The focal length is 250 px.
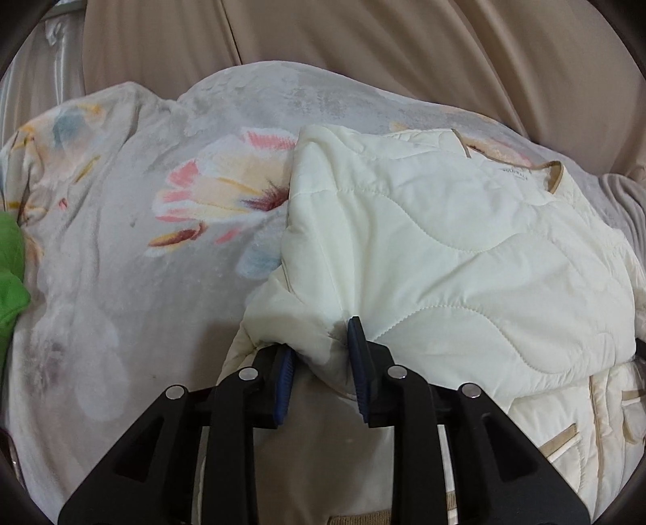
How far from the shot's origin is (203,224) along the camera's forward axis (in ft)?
0.631

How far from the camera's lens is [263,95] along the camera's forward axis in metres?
0.300

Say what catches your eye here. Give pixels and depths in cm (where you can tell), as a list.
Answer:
- cream quilted jacket (464, 250): 13.3 cm
- pale grey floral blanket (121, 242): 17.9 cm
- green cloth (10, 263)

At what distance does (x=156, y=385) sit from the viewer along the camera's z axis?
106 mm

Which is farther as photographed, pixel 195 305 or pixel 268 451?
pixel 195 305

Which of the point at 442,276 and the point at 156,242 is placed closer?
the point at 442,276

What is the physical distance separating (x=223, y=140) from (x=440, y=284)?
0.917 feet

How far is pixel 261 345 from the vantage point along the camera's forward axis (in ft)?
0.336

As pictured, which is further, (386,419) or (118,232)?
(118,232)

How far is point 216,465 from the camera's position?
40 mm

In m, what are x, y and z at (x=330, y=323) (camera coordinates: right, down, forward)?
(0.004, 0.028, 0.113)

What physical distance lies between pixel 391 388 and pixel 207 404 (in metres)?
0.061

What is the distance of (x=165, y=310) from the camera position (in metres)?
0.139

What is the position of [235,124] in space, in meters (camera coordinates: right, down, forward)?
(-0.112, -0.180, 0.276)

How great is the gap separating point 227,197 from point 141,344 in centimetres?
14.8

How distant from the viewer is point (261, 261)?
17.1 cm

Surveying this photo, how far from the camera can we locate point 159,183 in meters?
0.229

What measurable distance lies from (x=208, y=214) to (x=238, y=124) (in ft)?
0.510
